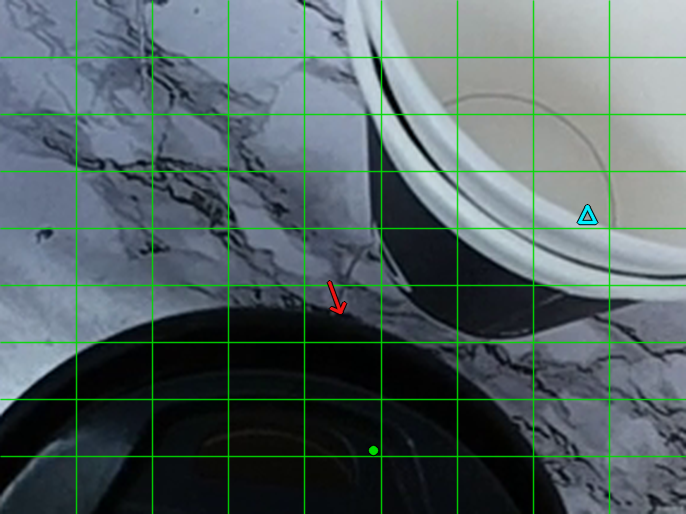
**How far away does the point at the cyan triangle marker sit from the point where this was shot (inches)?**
8.2in from the camera.

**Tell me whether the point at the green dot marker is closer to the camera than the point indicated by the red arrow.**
yes

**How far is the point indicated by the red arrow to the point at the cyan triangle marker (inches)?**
Somewhere around 2.8in.

